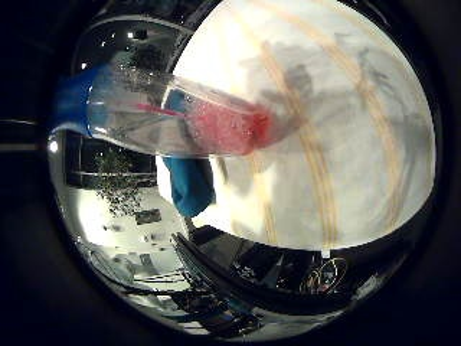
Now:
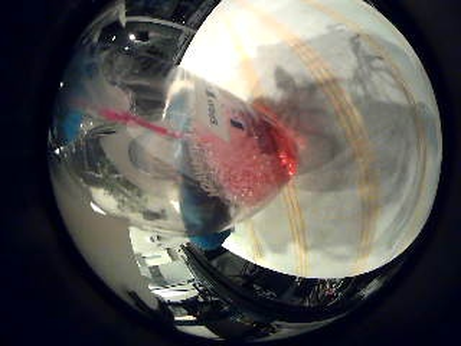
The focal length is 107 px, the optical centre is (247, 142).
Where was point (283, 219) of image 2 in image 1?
[249, 174]
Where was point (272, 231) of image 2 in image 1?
[243, 188]
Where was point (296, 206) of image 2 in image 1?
[256, 160]
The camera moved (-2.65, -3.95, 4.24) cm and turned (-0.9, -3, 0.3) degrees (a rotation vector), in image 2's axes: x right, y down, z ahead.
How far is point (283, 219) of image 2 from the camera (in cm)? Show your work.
Same point in image 1: (249, 174)
Lens distortion: too large to triangulate
Estimated depth ≈ 9.0 cm
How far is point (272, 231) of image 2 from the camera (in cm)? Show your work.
Same point in image 1: (243, 188)
Lens distortion: too large to triangulate
Estimated depth ≈ 9.6 cm
